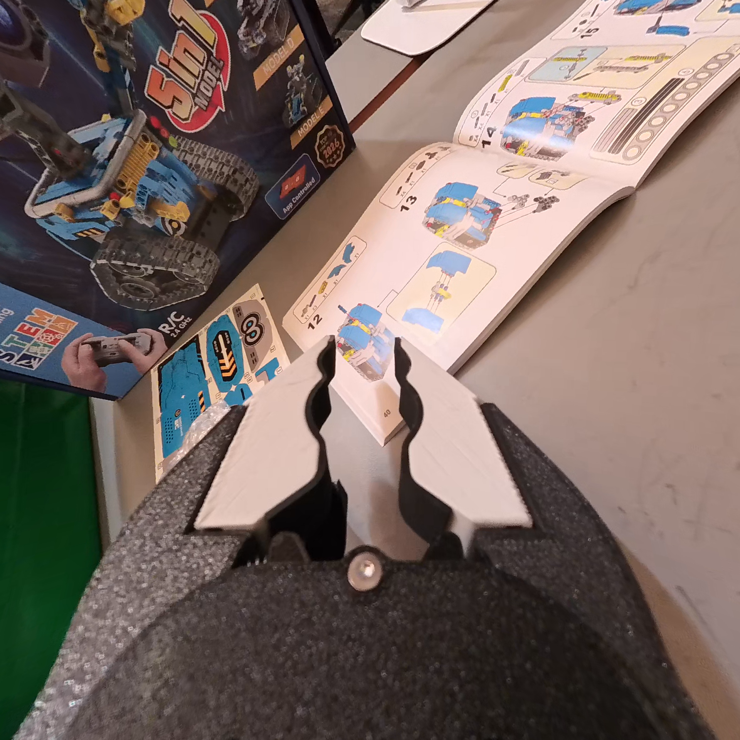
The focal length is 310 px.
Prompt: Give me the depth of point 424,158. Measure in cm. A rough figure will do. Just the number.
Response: 21

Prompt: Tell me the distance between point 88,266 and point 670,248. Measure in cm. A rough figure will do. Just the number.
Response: 34

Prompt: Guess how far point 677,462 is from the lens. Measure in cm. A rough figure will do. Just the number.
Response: 11

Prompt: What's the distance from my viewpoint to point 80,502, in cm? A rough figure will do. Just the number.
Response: 23

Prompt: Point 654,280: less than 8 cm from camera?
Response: no

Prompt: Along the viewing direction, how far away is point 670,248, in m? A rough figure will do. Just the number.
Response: 0.14

